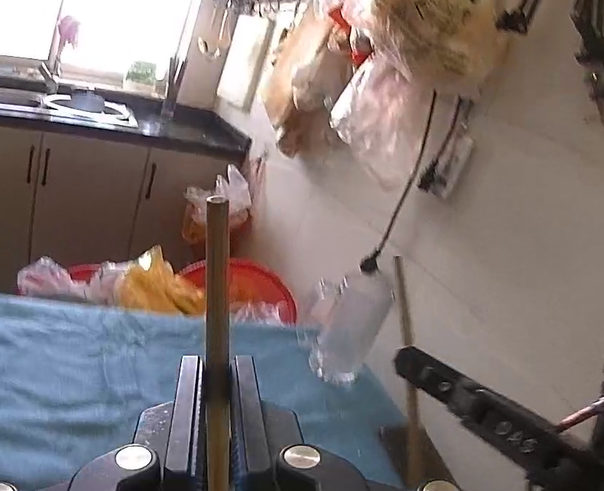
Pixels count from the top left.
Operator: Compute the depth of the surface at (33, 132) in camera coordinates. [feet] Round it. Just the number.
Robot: 4
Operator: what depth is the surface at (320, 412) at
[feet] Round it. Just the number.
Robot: 2
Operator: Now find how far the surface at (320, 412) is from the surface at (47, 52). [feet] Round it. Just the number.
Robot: 6
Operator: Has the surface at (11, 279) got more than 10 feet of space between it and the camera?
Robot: no
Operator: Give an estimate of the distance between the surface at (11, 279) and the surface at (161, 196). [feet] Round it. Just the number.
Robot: 2
